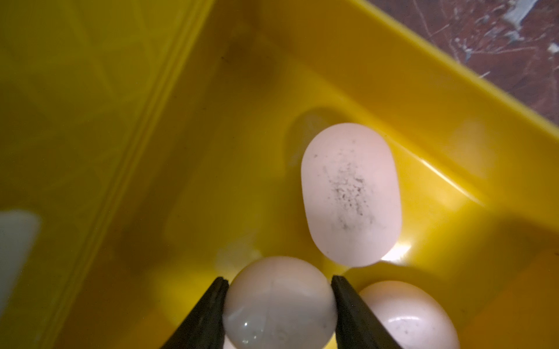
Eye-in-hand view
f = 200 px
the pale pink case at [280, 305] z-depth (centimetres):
7.3
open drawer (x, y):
[393, 90]
